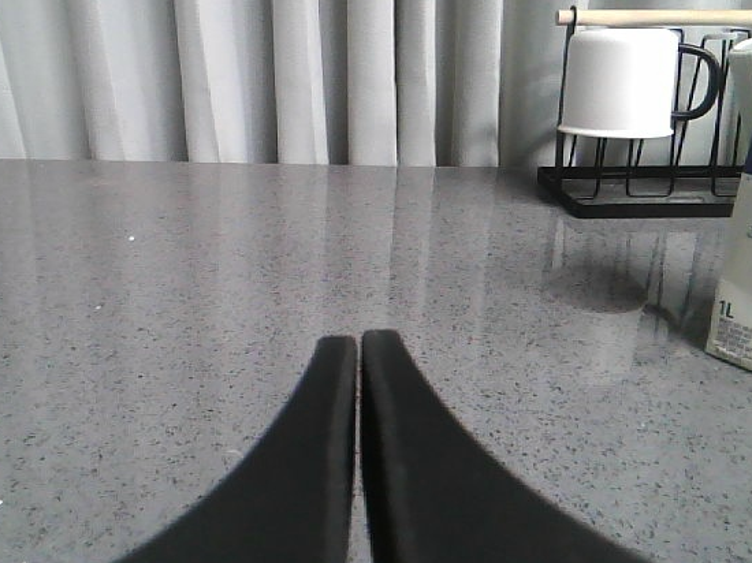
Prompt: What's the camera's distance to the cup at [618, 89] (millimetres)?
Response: 557 millimetres

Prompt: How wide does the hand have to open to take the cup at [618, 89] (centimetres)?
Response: 8.9 centimetres

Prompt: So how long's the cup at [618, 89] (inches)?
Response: 5.0 inches

